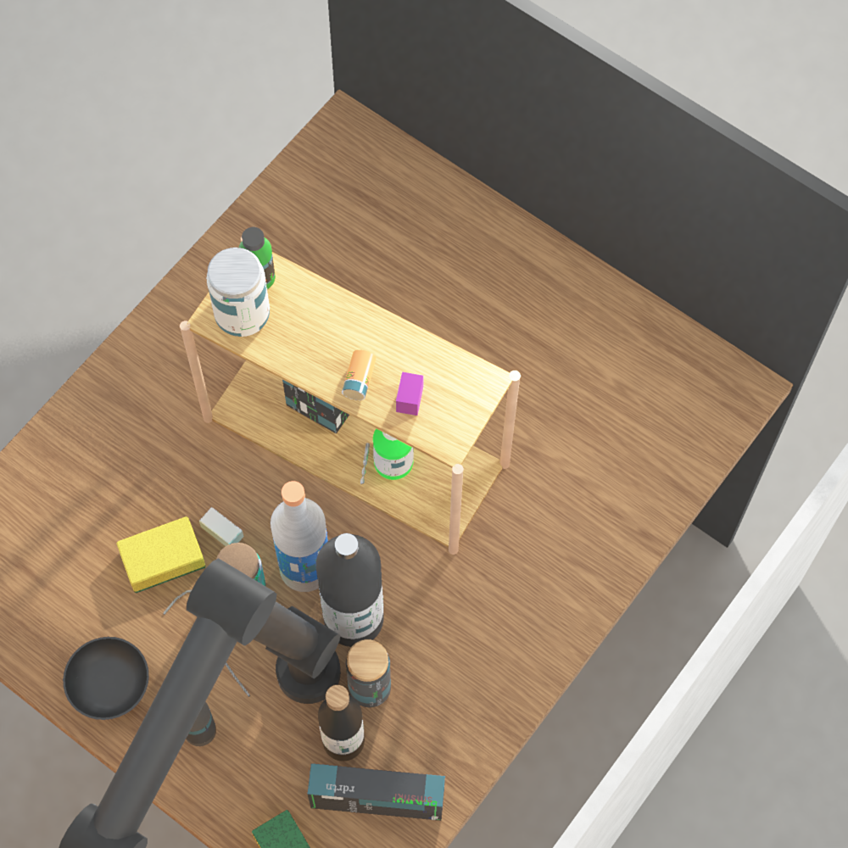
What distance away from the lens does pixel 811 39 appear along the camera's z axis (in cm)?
397.8

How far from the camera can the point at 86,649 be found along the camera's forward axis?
264.4 centimetres

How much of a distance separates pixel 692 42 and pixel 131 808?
2.442 meters

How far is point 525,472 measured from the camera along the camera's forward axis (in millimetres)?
2784

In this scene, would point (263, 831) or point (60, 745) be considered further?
point (60, 745)

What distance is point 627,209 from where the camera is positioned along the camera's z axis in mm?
2761

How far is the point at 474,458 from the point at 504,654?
30.9cm

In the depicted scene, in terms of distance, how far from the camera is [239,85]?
3924 millimetres

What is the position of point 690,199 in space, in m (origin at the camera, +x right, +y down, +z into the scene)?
(0.382, -0.321, 2.626)

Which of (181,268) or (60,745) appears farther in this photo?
(60,745)

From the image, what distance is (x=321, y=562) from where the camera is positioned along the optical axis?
2.460 m

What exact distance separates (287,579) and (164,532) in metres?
0.197

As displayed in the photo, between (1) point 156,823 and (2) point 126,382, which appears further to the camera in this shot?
(1) point 156,823

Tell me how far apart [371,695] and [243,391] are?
0.542 meters

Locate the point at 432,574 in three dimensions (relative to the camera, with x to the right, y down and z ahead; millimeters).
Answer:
(13, 223, 2717)

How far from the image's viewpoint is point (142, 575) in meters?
2.672

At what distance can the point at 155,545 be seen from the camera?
8.827 ft

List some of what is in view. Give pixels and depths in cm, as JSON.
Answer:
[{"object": "sponge", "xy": [161, 555], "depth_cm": 268.5}]
